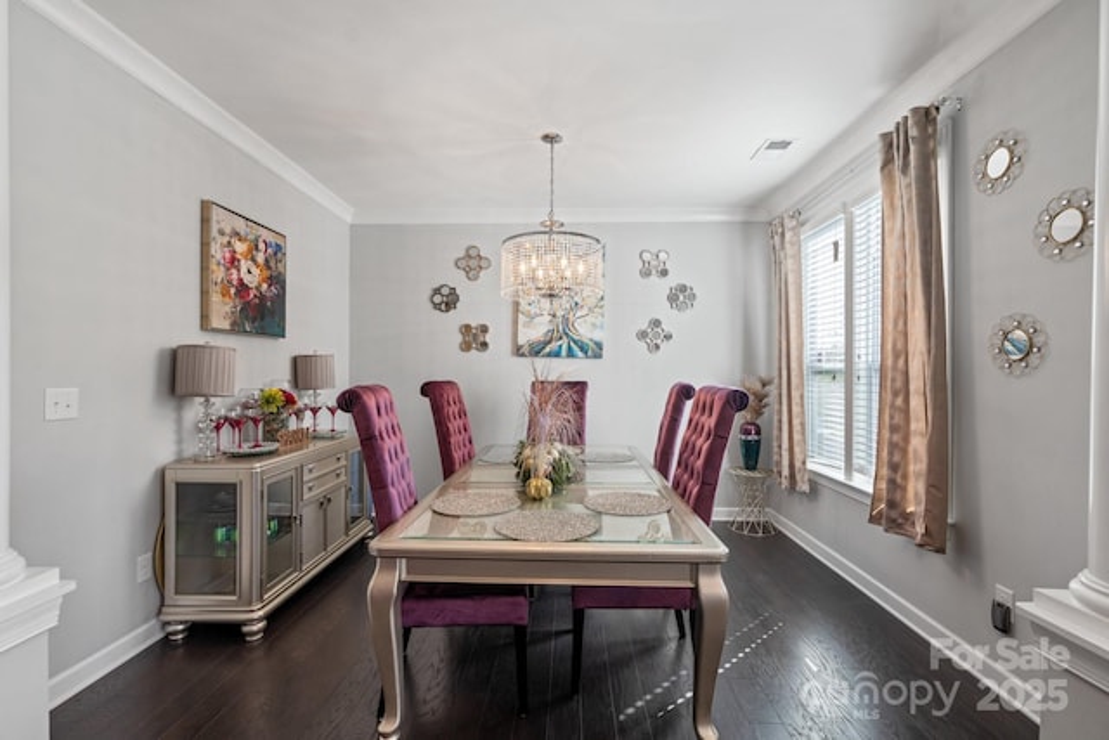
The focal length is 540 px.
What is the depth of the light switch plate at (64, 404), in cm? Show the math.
Opposite edges: (44, 403), (79, 403)
Actual span ~ 13.4 cm
Apparent span = 79 - 44 = 35 px
Distance from the camera = focal length * actual span / apparent span = 540 * 13.4 / 35 = 206.7 cm
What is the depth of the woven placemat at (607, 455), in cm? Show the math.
Opposite edges: (584, 455), (635, 455)
Actual span ~ 29.8 cm
Apparent span = 635 - 584 = 51 px
Distance from the camera = focal length * actual span / apparent span = 540 * 29.8 / 51 = 315.5 cm
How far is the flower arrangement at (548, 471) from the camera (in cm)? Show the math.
Opposite edges: (515, 471), (582, 471)
Actual span ~ 29.3 cm
Apparent span = 582 - 515 = 67 px
Distance from the camera = focal length * actual span / apparent span = 540 * 29.3 / 67 = 236.1 cm
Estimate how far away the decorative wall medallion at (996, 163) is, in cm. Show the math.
Opposite edges: (1018, 134), (981, 192)
Actual span ~ 26.8 cm
Apparent span = sqrt((1018 - 981)**2 + (192 - 134)**2) = 69 px
Distance from the camera = focal length * actual span / apparent span = 540 * 26.8 / 69 = 209.7 cm
